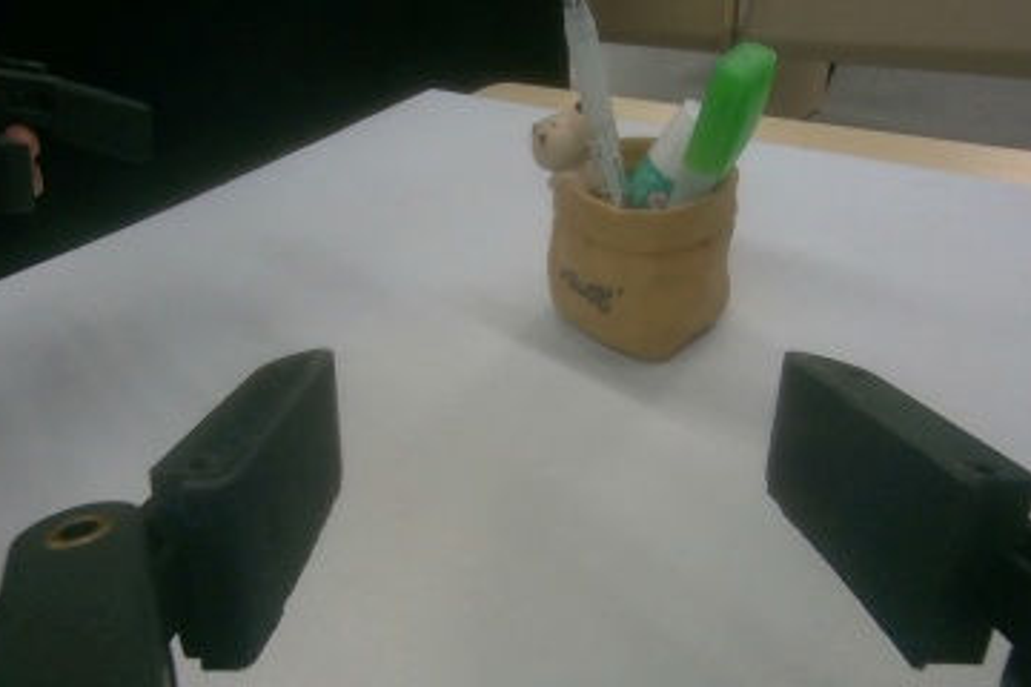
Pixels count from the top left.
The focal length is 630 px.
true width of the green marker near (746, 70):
0.02 meters
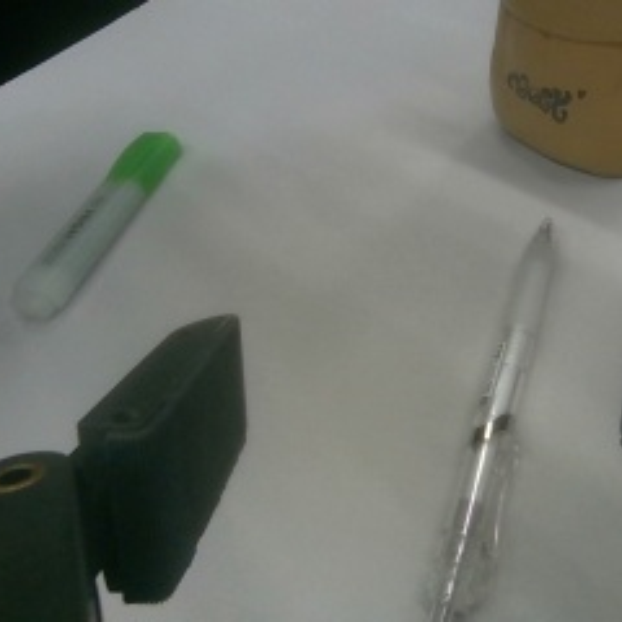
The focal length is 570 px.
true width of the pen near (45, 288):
0.02 meters
